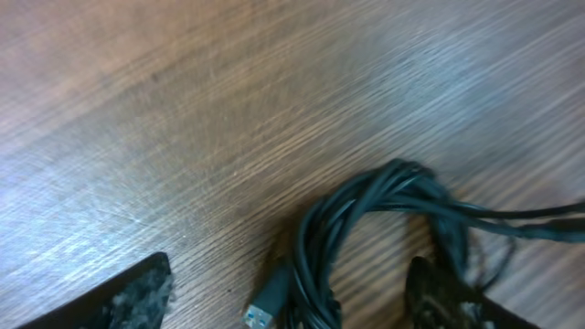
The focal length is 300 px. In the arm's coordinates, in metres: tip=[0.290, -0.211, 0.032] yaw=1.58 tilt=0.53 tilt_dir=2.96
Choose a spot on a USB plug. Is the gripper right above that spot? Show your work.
USB plug: pixel (260, 312)
Spot straight below the gripper: (280, 241)
Error right in the image ≈ -0.008 m
Error up in the image ≈ -0.031 m
Image right, in the arm's axes = (cos(yaw), sin(yaw)) = (cos(1.58), sin(1.58)) = (-0.009, 1.000)
Image up, in the arm's axes = (-sin(yaw), cos(yaw)) = (-1.000, -0.009)
Move = error right · image right + error up · image up = -0.008 · (-0.009, 1.000) + (-0.031) · (-1.000, -0.009) = (0.031, -0.008) m
New position = tip + move = (0.290, -0.211) + (0.031, -0.008) = (0.321, -0.219) m
Length of the move = √(0.031² + (-0.008)²) = 0.032 m
Lined up (within 0.02 m)? 0.032 ≥ 0.02, so no
